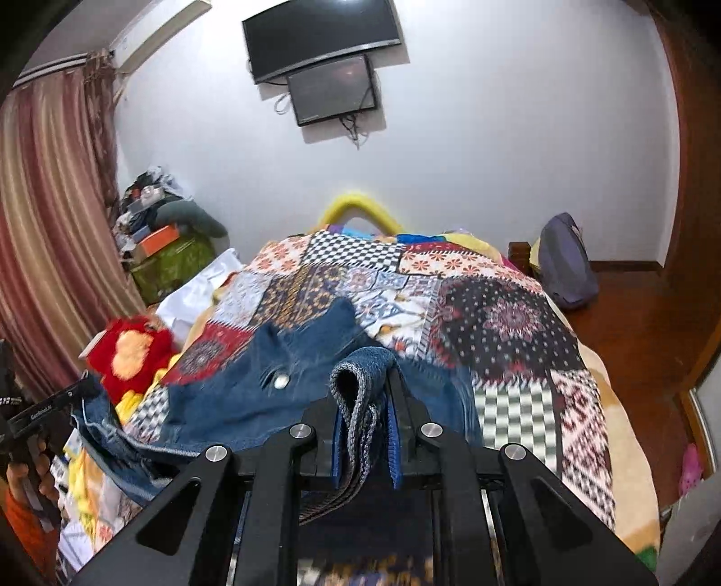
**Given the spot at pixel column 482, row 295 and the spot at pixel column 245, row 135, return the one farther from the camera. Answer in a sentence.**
My answer is the spot at pixel column 245, row 135.

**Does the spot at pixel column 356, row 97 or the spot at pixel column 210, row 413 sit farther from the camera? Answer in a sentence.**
That would be the spot at pixel column 356, row 97.

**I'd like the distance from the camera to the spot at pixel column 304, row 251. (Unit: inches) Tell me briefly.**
About 27.0 inches from the camera.

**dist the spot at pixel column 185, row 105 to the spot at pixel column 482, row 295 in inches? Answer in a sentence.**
My estimate is 73.7 inches.

